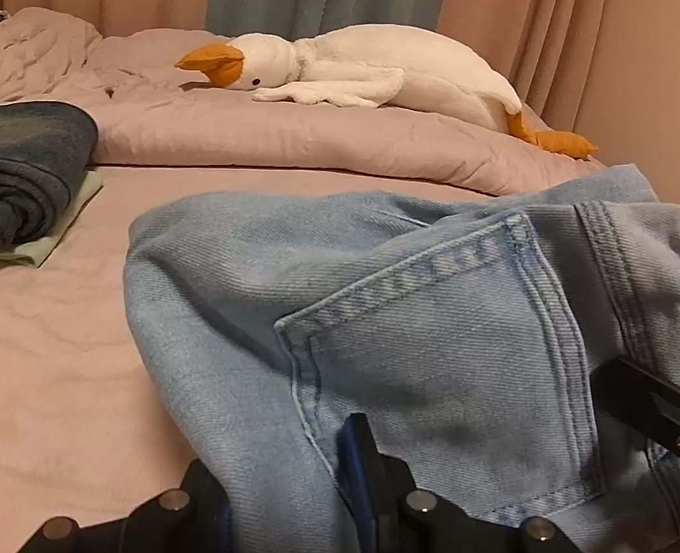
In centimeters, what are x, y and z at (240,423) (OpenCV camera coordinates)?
(-2.5, 3.7, 9.3)

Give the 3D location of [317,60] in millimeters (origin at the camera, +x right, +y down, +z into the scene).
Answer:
(-36, -444, 721)

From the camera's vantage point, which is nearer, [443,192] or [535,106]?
[443,192]

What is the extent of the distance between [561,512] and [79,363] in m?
0.29

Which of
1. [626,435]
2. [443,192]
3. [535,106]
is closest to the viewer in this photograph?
[626,435]

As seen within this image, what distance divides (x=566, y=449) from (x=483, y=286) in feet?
0.19

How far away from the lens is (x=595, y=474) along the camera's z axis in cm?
9.6

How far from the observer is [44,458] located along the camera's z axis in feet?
0.55

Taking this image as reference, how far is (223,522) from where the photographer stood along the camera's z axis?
0.224ft

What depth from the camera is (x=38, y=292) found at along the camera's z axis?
0.27 metres

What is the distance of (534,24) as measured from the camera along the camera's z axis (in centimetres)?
114.6

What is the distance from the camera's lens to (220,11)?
3.350ft

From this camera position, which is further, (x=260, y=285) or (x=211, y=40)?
(x=211, y=40)

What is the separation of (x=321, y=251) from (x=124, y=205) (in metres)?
0.38

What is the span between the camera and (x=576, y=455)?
98 mm

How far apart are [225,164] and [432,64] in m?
0.45

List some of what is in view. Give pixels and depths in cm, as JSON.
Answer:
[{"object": "folded light-blue jeans", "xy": [418, 318], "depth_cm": 10.2}, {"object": "rumpled duvet", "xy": [238, 131], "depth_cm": 49.1}, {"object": "plush goose", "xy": [367, 72], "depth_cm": 66.0}, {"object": "back pocket", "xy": [439, 368], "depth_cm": 10.2}]

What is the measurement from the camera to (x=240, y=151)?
0.50 meters
